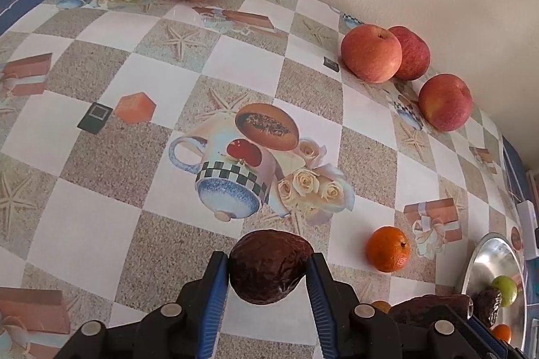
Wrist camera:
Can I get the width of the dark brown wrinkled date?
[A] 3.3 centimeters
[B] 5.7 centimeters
[A]
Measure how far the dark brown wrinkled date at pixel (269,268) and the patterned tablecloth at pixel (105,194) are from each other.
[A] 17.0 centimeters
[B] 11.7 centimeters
[B]
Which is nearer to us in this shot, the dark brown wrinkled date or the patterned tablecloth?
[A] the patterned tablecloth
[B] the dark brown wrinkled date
[B]
